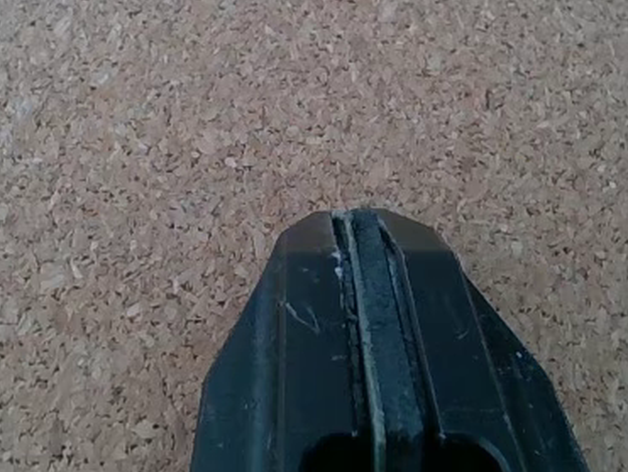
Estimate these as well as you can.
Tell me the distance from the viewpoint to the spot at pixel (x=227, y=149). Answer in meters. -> Roughly 0.113 meters
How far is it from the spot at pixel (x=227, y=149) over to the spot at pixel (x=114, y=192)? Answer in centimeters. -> Roughly 2.0 centimeters
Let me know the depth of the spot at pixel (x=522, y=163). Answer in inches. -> Roughly 4.5 inches
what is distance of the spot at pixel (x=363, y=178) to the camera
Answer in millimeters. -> Roughly 112 millimeters
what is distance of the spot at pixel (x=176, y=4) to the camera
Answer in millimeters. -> Roughly 125 millimeters
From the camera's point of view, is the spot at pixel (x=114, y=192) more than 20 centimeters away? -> No
